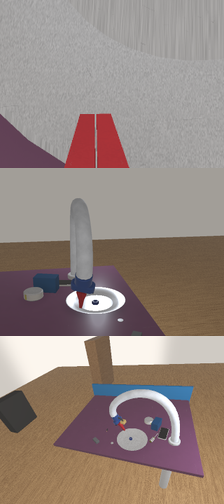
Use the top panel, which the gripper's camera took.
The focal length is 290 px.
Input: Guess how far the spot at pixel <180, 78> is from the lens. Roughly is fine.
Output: 129 millimeters.
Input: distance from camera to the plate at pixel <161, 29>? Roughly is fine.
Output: 134 millimeters.
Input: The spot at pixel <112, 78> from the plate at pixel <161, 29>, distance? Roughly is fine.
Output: 32 millimeters.
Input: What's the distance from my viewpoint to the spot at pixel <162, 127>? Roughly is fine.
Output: 123 millimeters.
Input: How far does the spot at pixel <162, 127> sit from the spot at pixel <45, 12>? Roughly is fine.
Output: 75 millimeters.
